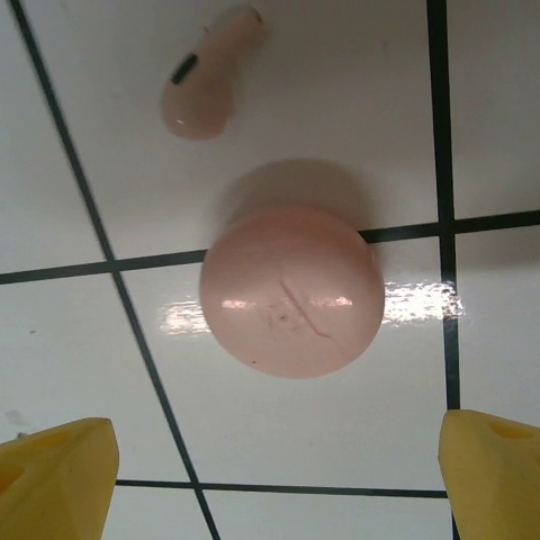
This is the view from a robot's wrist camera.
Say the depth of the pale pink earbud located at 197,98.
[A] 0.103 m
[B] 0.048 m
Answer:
A
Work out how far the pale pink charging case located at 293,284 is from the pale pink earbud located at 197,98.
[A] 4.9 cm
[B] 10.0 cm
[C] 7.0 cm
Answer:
A
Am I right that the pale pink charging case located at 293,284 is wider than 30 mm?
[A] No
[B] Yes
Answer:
B
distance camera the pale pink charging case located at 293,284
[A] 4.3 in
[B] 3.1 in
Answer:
A
